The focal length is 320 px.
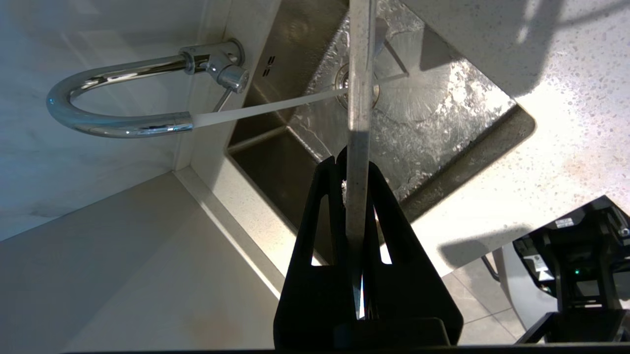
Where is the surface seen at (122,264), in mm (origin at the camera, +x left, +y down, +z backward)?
(432, 191, -692)

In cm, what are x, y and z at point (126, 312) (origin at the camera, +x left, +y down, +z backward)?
(39.9, 28.1, -64.9)

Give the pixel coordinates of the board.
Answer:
(359, 98)

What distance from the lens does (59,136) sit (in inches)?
20.36

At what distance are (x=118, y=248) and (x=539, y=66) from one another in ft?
2.712

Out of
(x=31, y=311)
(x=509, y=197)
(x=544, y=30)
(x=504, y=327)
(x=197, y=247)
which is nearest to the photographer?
(x=544, y=30)

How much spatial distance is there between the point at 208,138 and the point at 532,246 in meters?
1.022

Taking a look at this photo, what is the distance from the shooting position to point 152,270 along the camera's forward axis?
2.329 ft

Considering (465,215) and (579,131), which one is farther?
(465,215)

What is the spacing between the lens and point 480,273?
4.441 feet

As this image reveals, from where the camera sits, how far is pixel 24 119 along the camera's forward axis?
44.8 cm

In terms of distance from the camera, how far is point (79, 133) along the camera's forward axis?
545mm

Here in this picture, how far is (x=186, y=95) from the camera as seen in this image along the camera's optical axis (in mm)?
676

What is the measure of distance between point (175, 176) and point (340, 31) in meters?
0.557

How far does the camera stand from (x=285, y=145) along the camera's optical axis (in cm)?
82.6

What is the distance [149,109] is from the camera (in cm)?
62.7

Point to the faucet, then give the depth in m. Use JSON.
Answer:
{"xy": [121, 125], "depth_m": 0.353}

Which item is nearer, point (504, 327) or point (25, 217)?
point (25, 217)

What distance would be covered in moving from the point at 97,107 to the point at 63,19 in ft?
0.566
